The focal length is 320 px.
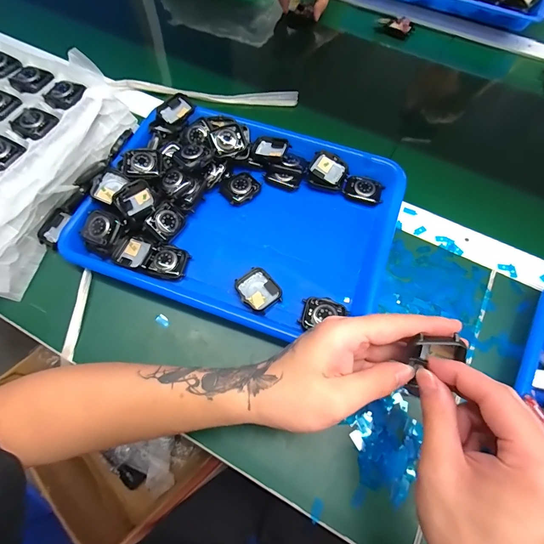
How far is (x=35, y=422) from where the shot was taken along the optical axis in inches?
9.39

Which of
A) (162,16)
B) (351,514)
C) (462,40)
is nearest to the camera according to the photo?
(351,514)

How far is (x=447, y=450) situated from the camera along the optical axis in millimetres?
187

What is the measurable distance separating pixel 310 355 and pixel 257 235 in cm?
19.5

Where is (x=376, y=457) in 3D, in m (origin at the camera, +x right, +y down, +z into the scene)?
(0.092, 0.164, 0.282)

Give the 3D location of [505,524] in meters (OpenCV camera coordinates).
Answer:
(0.113, 0.123, 0.156)

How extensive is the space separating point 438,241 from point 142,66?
92.0 centimetres

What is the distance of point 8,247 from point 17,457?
0.650 ft

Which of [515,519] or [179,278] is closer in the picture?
[515,519]

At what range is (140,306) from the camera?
13.18 inches

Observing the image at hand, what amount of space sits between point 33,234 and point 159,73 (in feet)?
2.59

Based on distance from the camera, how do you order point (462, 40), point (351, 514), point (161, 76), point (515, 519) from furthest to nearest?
point (161, 76), point (462, 40), point (351, 514), point (515, 519)

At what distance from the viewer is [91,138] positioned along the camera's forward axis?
37.1cm

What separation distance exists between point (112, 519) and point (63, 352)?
713 millimetres

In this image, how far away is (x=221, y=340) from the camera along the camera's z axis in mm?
327

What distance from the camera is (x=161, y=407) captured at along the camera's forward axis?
0.24 m

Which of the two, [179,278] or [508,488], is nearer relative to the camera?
[508,488]

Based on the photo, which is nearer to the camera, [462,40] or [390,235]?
[390,235]

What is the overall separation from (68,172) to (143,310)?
0.601 feet

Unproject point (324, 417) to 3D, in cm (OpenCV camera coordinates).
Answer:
(3.3, 9.3, 20.5)

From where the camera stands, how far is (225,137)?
1.236ft

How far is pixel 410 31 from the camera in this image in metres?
0.55

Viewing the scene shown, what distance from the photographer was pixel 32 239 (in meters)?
0.36
